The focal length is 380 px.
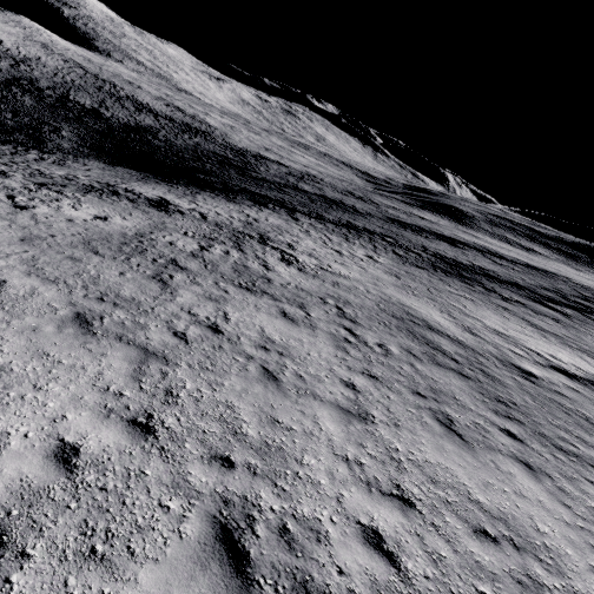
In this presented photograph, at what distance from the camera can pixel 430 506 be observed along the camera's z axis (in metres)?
5.69

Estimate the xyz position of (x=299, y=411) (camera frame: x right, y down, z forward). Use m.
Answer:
(0.07, 2.24, 7.14)

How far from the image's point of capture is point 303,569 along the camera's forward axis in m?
4.12

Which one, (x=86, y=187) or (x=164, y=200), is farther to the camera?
(x=164, y=200)

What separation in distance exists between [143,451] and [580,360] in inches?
848

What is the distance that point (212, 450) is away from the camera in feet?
18.0

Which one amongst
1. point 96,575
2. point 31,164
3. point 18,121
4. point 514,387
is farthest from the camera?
point 18,121

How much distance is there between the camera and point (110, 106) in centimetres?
7879

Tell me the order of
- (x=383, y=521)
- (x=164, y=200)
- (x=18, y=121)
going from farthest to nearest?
(x=18, y=121) > (x=164, y=200) > (x=383, y=521)

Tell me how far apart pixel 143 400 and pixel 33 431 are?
1.55 m

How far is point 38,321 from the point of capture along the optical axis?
7567mm

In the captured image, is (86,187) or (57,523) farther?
(86,187)

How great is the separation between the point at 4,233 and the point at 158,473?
10.8 meters

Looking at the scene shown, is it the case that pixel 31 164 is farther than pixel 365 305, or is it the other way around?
pixel 31 164

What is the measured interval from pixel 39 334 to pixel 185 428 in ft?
11.8

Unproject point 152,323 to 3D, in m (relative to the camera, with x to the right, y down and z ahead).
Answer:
(-3.35, 0.65, 8.90)

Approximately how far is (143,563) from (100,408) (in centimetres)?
264

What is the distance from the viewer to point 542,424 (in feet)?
32.4

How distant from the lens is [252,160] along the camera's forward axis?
7484 cm

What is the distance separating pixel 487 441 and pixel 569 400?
679 cm

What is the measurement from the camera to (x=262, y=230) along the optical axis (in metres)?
27.2

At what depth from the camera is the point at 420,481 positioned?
20.3ft

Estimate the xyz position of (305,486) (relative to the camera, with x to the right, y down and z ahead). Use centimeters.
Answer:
(14, 279, 535)
